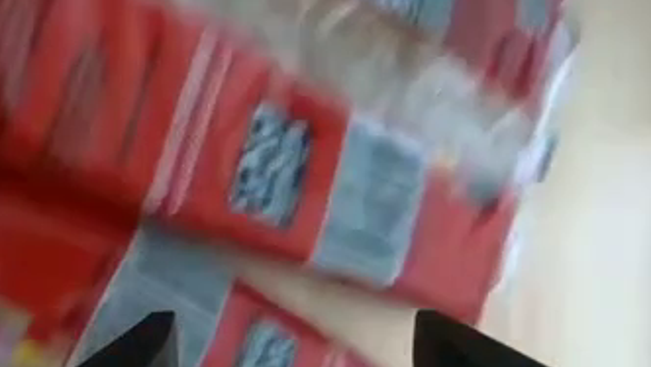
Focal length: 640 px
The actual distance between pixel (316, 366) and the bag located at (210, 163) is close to 0.065 m.
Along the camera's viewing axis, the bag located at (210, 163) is 0.127 m out.
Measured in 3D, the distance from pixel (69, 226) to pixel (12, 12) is 0.042 m.
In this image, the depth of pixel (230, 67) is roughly 0.130 m.
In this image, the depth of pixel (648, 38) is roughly 0.307 m.
